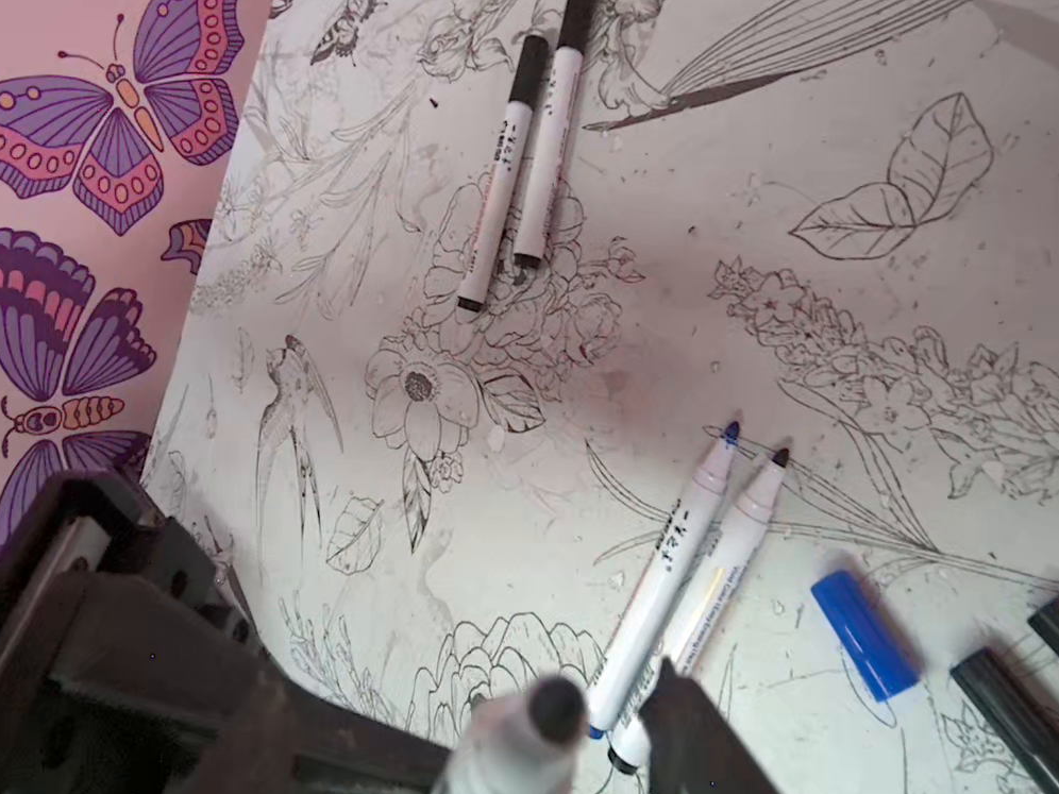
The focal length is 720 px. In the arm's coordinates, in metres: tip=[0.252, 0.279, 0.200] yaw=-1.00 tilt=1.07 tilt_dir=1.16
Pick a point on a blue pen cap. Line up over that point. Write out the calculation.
Blue pen cap: pixel (888, 673)
Where the gripper would land: (885, 645)
Offset right in the image ≈ 0.000 m
Offset up in the image ≈ -0.007 m
Image right, in the arm's axes = (cos(yaw), sin(yaw)) = (cos(-1.00), sin(-1.00)) = (0.540, -0.841)
Image up, in the arm's axes = (-sin(yaw), cos(yaw)) = (0.841, 0.540)
Move = offset right × image right + offset up × image up = 0.000 × (0.540, -0.841) + (-0.007) × (0.841, 0.540) = (-0.006, -0.004) m
New position = tip + move = (0.252, 0.279) + (-0.006, -0.004) = (0.246, 0.275) m
Distance to move = √((-0.006)² + (-0.004)²) = 0.007 m
Lined up already (within 0.02 m)? 0.007 < 0.02, so yes
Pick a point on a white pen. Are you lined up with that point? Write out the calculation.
White pen: pixel (696, 505)
Where the gripper would land: (885, 645)
Offset right in the image ≈ -0.053 m
Offset up in the image ≈ 0.042 m
Image right, in the arm's axes = (cos(yaw), sin(yaw)) = (cos(-1.00), sin(-1.00)) = (0.540, -0.841)
Image up, in the arm's axes = (-sin(yaw), cos(yaw)) = (0.841, 0.540)
Move = offset right × image right + offset up × image up = -0.053 × (0.540, -0.841) + 0.042 × (0.841, 0.540) = (0.007, 0.067) m
New position = tip + move = (0.252, 0.279) + (0.007, 0.067) = (0.259, 0.346) m
Distance to move = √(0.007² + 0.067²) = 0.067 m
Lined up (within 0.02 m)? 0.067 ≥ 0.02, so no
